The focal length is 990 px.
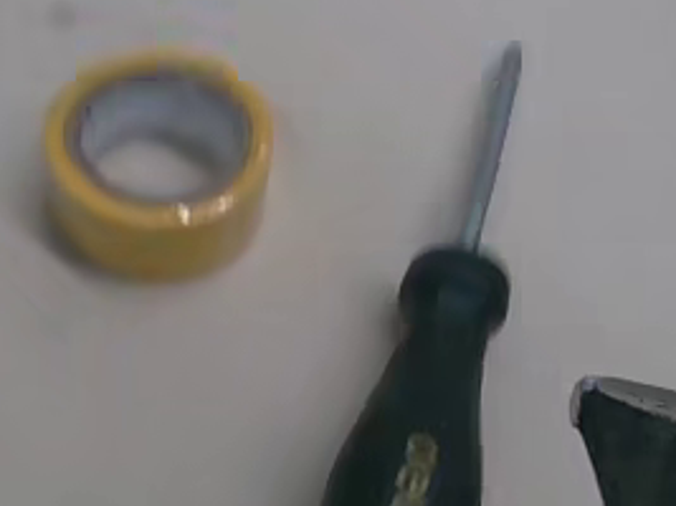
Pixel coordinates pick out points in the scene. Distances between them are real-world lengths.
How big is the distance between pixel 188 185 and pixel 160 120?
15 mm

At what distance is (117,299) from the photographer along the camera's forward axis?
0.192 m

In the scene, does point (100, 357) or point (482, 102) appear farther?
point (482, 102)

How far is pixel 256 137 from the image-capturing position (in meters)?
0.202

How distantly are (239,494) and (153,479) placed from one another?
15 mm

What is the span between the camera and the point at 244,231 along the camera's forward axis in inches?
7.87

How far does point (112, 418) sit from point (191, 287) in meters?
0.034

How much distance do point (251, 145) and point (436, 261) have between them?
0.043 metres

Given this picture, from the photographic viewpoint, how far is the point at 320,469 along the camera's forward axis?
0.175 metres

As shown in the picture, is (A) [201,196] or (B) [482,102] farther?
(B) [482,102]

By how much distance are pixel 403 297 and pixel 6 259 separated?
79 mm

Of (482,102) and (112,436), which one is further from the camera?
(482,102)

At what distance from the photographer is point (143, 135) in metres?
0.213

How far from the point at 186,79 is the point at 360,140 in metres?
0.042

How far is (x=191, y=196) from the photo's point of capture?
0.637 ft

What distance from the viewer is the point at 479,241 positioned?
8.46 inches

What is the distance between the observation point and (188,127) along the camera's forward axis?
21.4cm

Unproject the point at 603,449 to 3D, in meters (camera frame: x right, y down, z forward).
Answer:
(0.025, 0.019, 0.101)

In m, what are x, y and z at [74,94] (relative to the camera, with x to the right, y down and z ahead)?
(-0.053, -0.032, 0.200)

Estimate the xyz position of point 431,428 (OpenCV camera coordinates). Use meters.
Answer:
(0.014, 0.028, 0.161)

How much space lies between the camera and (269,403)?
0.183m
